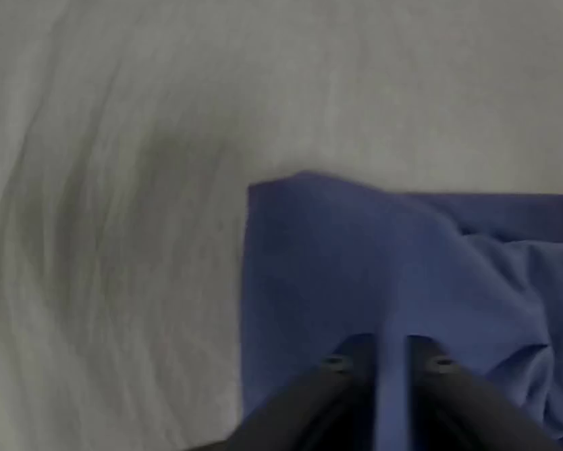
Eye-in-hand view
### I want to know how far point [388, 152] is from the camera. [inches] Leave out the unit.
8.1

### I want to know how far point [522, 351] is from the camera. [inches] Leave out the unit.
6.6

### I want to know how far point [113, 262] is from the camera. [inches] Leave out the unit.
6.3

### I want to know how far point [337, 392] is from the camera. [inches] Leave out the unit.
3.3

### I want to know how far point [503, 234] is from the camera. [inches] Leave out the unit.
7.8

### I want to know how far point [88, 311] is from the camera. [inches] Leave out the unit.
6.0

